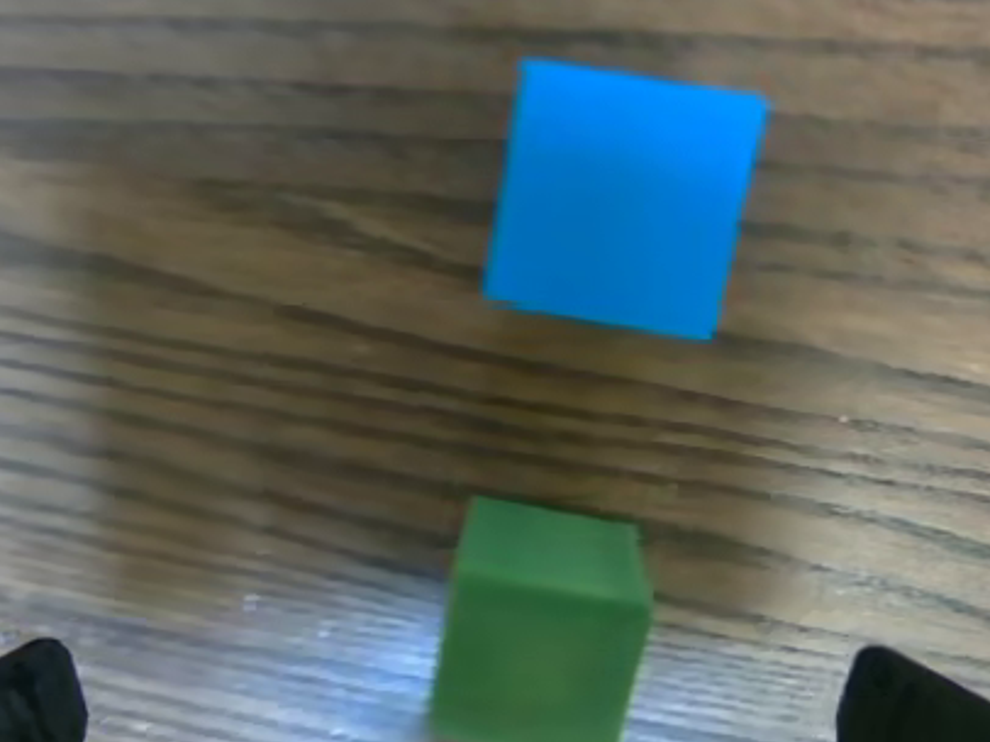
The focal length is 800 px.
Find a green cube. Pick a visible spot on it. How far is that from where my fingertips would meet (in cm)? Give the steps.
Where the fingertips would meet: at (457, 686), depth ~ 9.9 cm
Green cube: at (547, 587), depth ~ 9.9 cm
Forward = object depth - fingertip depth = 9.9 - 9.9 = 0.0 cm
Right of the fingertips ~ 1.1 cm
Down from the fingertips ~ -1.2 cm
Distance = sqrt(forward**2 + right**2 + down**2) = sqrt(0.0**2 + 1.1**2 + (-1.2)**2) = 1.6 cm
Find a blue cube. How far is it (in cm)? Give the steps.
Position in the image: (635, 147)
Edge pixels: (603, 322), (646, 79)
Apparent span = sqrt((646 - 603)**2 + (322 - 79)**2) = 247 px
Actual span ~ 2.6 cm
Distance from the camera = focal length * actual span / apparent span = 800 * 2.6 / 247 = 8.4 cm
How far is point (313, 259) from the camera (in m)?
0.12
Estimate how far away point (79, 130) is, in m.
0.12
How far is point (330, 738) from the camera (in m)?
0.14
